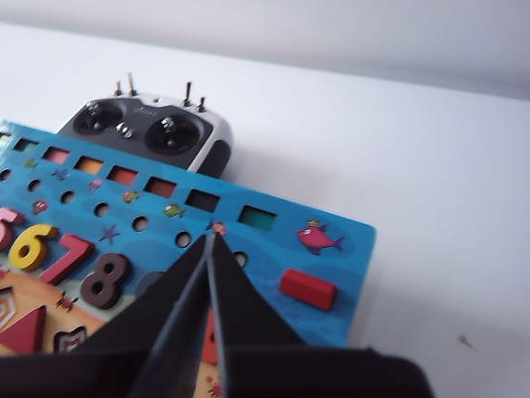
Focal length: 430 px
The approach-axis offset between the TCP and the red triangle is eleven centimetres.
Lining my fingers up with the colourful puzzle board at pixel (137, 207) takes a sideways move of seven centimetres to the left.
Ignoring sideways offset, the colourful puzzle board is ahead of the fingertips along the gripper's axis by seventeen centimetres.
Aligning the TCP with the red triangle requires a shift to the left.
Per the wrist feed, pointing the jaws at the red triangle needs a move down.
